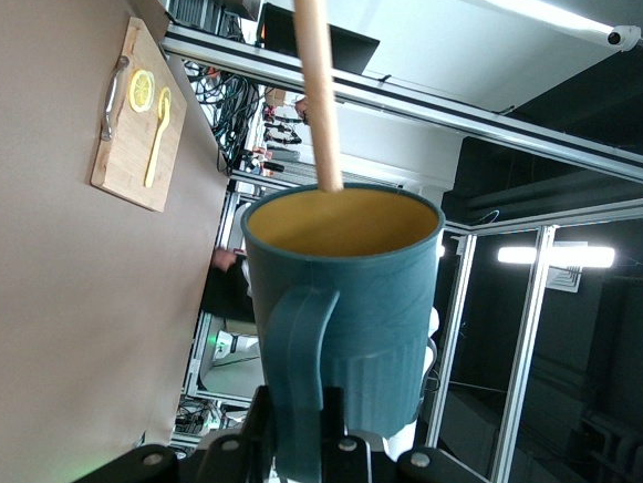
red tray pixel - Red tray not found.
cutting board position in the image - x=124, y=155
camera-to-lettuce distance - Not in the image.
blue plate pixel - No blue plate in this image.
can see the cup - YES.
